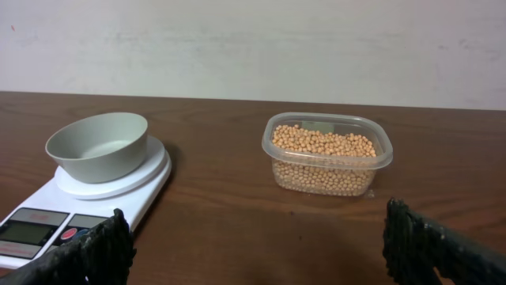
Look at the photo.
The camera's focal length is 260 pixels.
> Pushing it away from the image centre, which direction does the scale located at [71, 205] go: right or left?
left
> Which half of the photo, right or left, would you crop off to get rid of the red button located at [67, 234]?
left
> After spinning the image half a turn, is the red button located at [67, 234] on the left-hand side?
no
